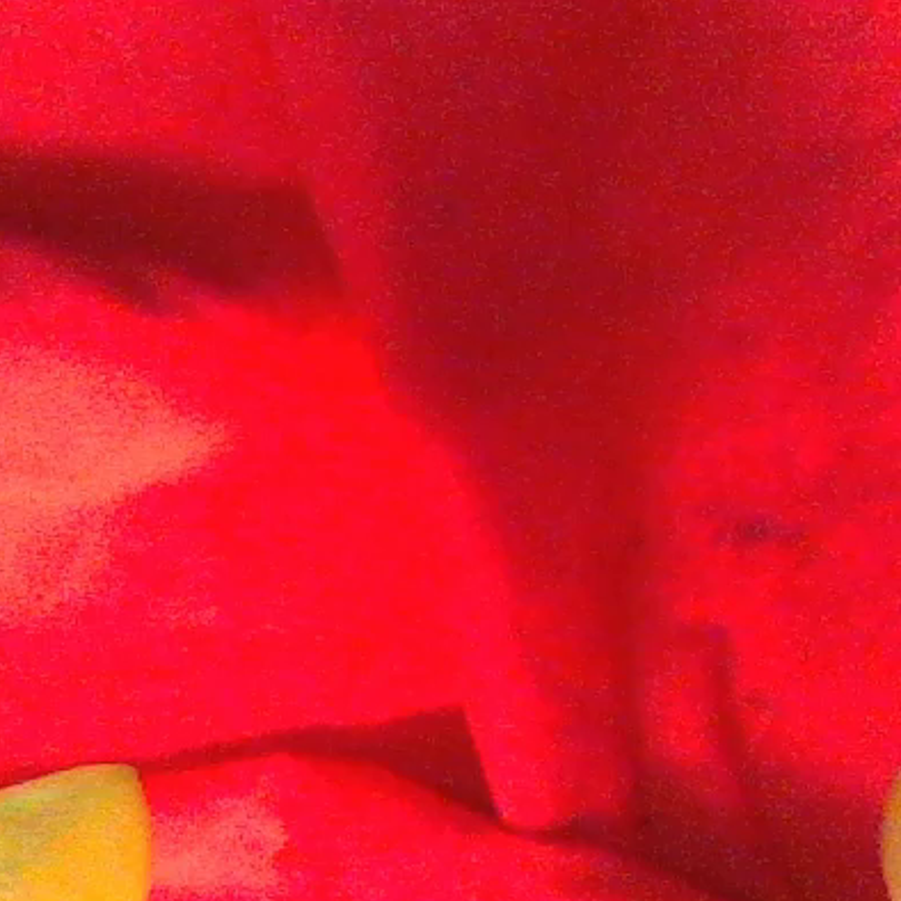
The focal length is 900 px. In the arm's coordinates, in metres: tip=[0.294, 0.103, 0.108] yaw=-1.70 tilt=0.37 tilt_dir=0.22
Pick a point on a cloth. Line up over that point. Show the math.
Cloth: at (495, 401)
Spot straight below the gripper: (567, 614)
Offset right in the image ≈ -0.013 m
Offset up in the image ≈ 0.041 m
Image right, in the arm's axes = (cos(yaw), sin(yaw)) = (cos(-1.70), sin(-1.70)) = (-0.129, -0.992)
Image up, in the arm's axes = (-sin(yaw), cos(yaw)) = (0.992, -0.129)
Move = offset right × image right + offset up × image up = -0.013 × (-0.129, -0.992) + 0.041 × (0.992, -0.129) = (0.042, 0.008) m
New position = tip + move = (0.294, 0.103) + (0.042, 0.008) = (0.336, 0.111) m
Distance to move = √(0.042² + 0.008²) = 0.043 m
Lined up to begin with (within 0.02 m)? 0.043 ≥ 0.02, so no
